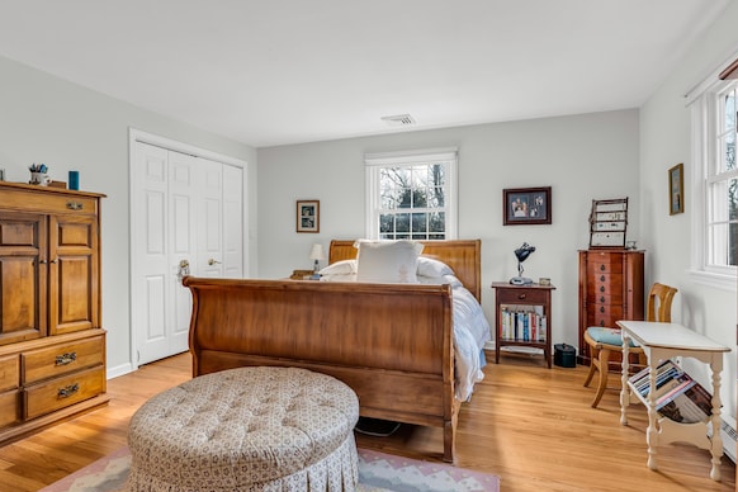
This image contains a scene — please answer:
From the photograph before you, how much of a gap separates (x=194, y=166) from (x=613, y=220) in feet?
14.1

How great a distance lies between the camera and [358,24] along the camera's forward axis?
2.37 meters

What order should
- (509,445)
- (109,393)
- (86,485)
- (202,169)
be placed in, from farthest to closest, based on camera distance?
(202,169), (109,393), (509,445), (86,485)

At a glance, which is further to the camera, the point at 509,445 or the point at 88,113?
the point at 88,113

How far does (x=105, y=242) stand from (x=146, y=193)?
2.10 feet

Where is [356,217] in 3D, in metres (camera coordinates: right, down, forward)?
(-0.15, -0.34, 4.86)

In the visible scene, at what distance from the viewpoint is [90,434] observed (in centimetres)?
241

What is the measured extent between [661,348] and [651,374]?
0.16 m

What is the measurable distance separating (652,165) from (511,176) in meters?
1.20

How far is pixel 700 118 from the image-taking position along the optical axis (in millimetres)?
2682

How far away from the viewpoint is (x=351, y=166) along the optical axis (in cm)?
487

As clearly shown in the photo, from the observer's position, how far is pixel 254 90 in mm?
3357

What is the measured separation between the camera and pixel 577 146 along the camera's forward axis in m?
4.06

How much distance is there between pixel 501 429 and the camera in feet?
8.20

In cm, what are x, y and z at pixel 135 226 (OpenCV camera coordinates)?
(-216, -18, 366)

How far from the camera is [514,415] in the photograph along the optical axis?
106 inches

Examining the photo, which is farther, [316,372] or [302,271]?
[302,271]

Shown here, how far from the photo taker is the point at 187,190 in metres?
4.27

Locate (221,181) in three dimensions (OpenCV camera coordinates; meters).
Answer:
(-1.76, -0.76, 4.76)

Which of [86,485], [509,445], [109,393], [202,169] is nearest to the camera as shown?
[86,485]

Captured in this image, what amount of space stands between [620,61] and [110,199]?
13.6ft

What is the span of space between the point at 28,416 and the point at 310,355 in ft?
5.78
